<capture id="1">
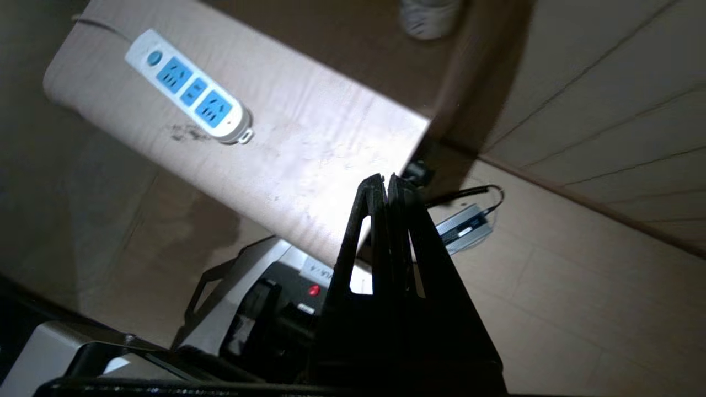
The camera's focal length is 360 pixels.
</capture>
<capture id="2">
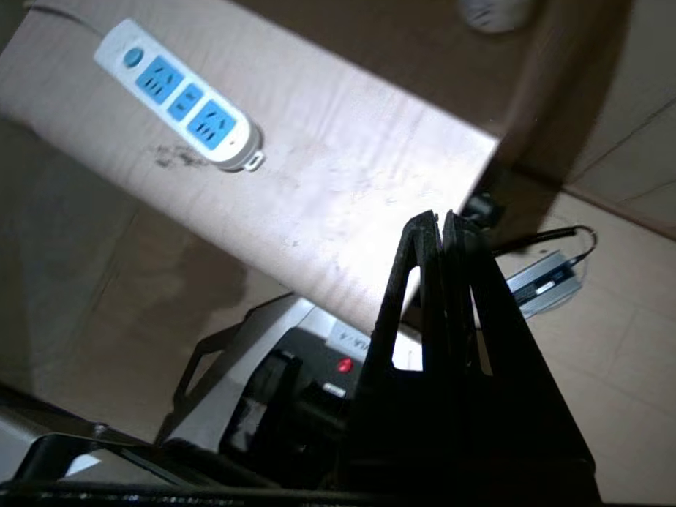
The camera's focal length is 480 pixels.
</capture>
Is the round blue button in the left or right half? Left.
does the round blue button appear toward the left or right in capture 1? Left.
